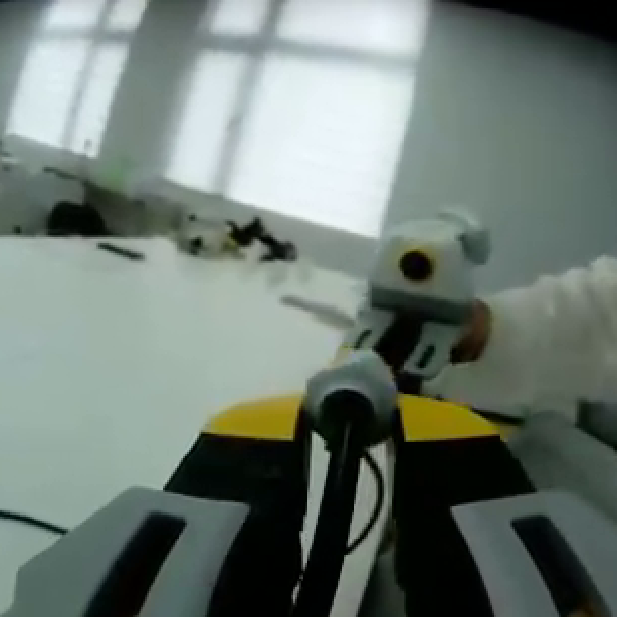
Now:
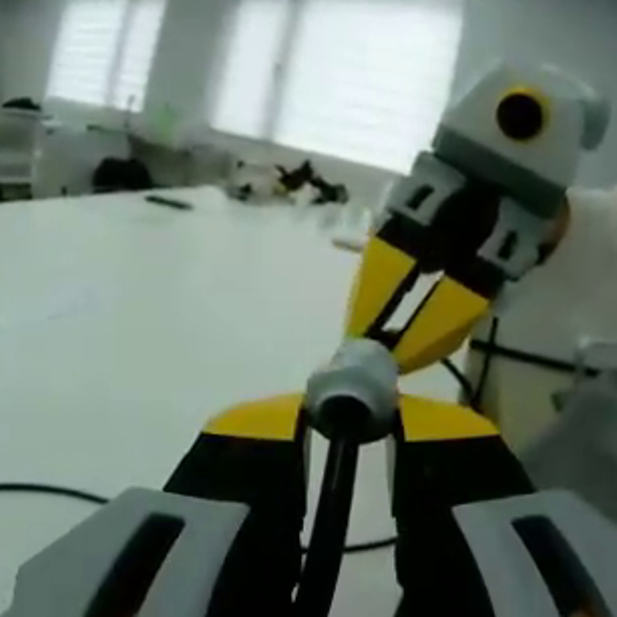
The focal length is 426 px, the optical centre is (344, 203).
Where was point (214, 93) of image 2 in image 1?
[169, 144]
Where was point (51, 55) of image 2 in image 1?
[14, 90]
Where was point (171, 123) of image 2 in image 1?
[126, 171]
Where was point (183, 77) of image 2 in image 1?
[140, 126]
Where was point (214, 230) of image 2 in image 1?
[164, 281]
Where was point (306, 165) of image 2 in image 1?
[256, 222]
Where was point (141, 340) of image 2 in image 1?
[93, 382]
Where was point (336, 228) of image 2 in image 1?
[285, 286]
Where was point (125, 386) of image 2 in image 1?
[78, 424]
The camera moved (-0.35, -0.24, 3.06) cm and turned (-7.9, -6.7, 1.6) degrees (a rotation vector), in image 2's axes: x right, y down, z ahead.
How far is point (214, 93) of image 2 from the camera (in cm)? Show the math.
Same point in image 1: (169, 144)
Lens distortion: too large to triangulate
Estimated depth: about 285.6 cm
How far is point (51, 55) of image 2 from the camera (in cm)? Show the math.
Same point in image 1: (14, 90)
Lens distortion: too large to triangulate
Estimated depth: about 342.1 cm
